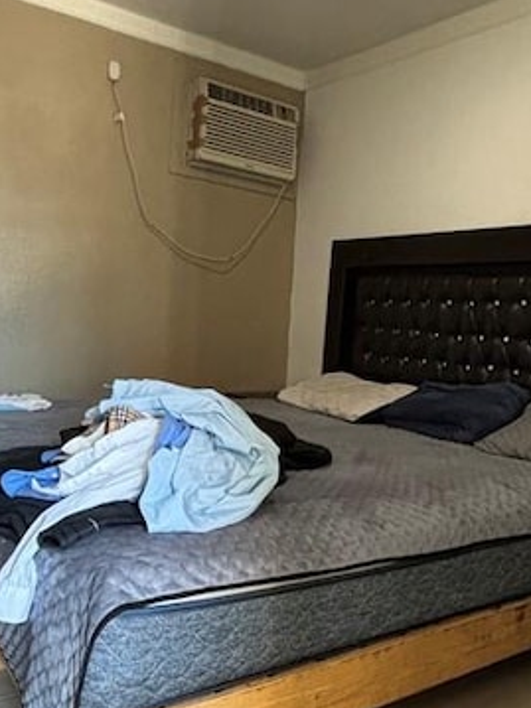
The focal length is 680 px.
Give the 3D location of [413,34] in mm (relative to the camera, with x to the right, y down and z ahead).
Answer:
(770, -1597, 3480)

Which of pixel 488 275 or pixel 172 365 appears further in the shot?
pixel 172 365

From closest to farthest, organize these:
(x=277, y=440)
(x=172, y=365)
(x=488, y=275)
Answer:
(x=277, y=440) → (x=488, y=275) → (x=172, y=365)

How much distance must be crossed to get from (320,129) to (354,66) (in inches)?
15.8

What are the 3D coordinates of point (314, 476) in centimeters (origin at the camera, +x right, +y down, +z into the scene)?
(15, 35, 192)

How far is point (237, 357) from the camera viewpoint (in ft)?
13.6

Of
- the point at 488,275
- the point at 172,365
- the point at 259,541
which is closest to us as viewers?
the point at 259,541

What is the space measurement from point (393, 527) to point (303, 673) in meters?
0.37

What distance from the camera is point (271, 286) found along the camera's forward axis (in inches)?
166

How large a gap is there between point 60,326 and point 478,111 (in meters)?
2.27

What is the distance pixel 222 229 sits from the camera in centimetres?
402

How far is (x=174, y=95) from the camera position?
151 inches

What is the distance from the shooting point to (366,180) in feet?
12.3

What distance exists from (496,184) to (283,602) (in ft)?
7.69

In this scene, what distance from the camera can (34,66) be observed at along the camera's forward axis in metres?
3.49

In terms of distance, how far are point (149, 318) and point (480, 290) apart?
70.8 inches

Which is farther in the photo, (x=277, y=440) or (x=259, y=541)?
(x=277, y=440)

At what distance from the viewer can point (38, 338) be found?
3570 millimetres

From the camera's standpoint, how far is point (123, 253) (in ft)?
12.3

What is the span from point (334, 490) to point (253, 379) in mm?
2469

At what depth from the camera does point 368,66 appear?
3.77m

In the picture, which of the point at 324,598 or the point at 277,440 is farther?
the point at 277,440

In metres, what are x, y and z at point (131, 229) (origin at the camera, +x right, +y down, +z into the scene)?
(-0.66, -0.63, 3.77)
